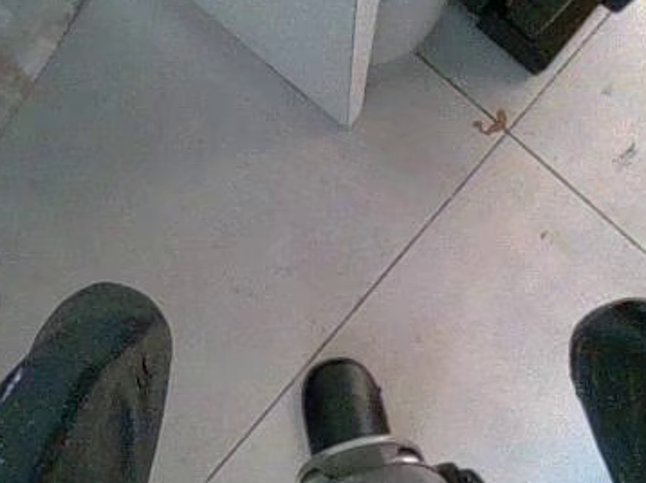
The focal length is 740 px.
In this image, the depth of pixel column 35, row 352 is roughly 3 inches.
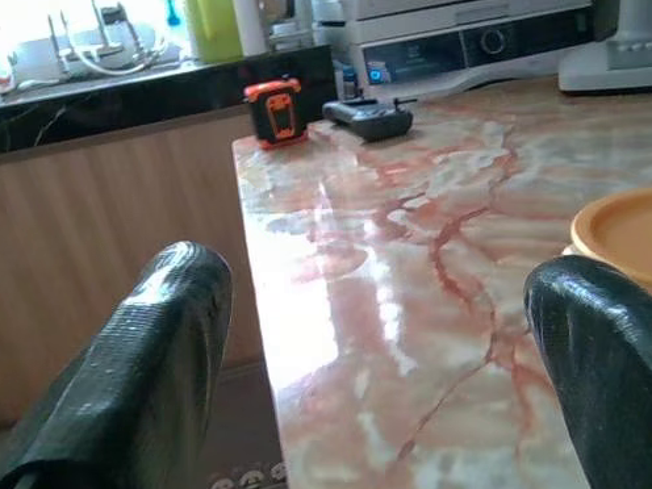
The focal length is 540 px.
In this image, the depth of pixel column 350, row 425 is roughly 11 inches.
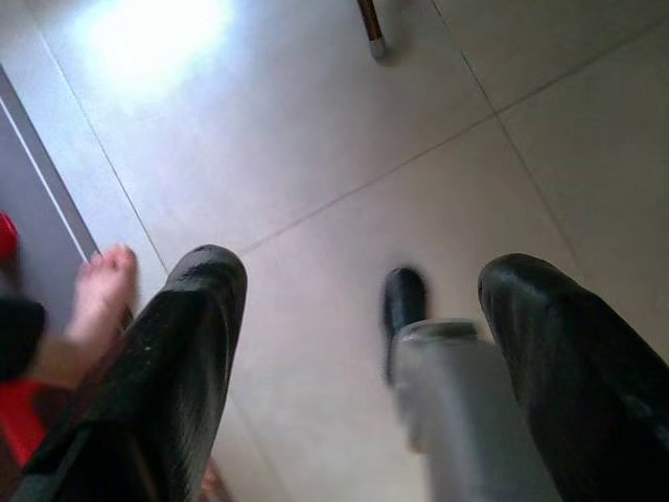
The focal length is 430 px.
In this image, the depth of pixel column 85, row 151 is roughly 27 inches.
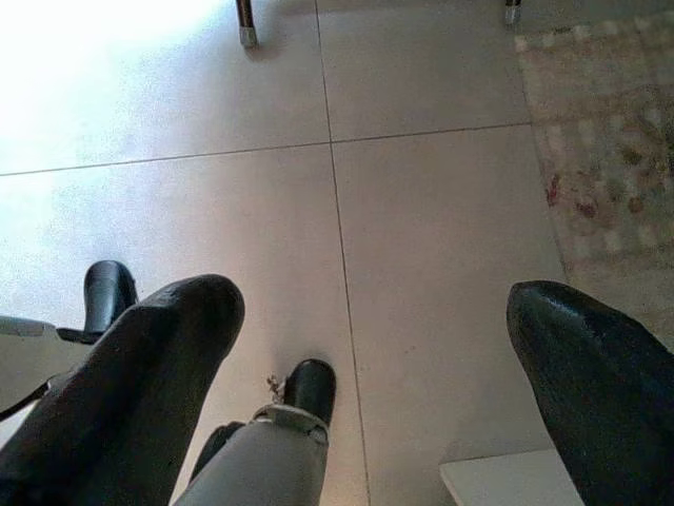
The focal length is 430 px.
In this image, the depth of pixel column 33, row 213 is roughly 25 inches.
